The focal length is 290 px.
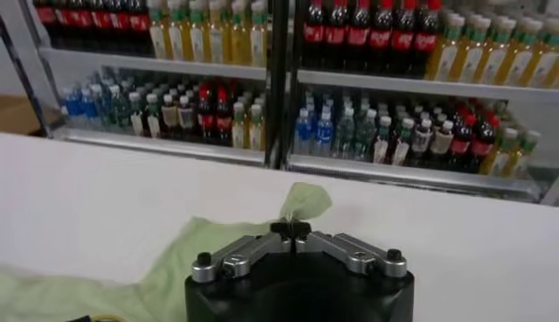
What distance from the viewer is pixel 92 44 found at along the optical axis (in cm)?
108.2

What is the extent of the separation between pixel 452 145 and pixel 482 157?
0.403ft

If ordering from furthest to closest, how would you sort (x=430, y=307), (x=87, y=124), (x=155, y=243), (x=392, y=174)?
1. (x=87, y=124)
2. (x=392, y=174)
3. (x=155, y=243)
4. (x=430, y=307)

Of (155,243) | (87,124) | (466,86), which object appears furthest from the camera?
(87,124)

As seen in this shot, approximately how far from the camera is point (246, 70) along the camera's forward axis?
39.65 inches

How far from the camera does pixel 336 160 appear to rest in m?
1.119

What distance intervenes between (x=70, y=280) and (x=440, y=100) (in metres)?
1.302

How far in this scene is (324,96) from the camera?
3.983 feet

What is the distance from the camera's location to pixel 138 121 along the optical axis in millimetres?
1197

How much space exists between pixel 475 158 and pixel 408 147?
24.5cm

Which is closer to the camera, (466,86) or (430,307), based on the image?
(430,307)

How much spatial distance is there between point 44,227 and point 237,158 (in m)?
0.866

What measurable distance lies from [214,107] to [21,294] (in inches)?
38.09

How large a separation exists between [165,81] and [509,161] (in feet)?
4.695

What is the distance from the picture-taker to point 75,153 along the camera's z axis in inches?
15.11

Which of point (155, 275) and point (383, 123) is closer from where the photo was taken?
point (155, 275)

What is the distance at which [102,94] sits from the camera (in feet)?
3.816

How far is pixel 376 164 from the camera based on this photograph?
3.601ft

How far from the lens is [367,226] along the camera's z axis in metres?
0.298

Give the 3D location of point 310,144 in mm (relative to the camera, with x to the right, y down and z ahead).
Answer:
(107, -75, 1120)

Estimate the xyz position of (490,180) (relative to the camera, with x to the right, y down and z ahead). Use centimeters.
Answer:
(76.0, 5.9, 105.1)

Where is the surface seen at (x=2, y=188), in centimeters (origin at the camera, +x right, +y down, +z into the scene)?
(-31.4, 2.7, 32.2)

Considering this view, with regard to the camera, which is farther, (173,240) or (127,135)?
(127,135)
